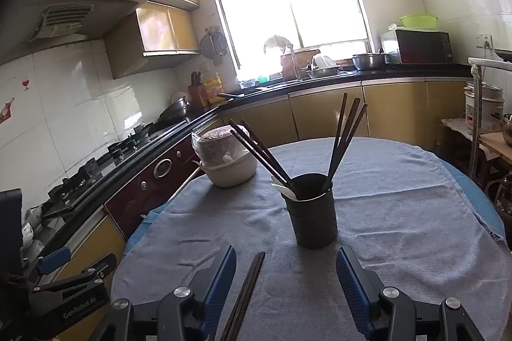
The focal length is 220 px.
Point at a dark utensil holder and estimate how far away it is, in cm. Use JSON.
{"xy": [313, 215], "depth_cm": 32.1}
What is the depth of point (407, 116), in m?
1.125
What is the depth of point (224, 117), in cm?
127.4
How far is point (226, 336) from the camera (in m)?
0.249
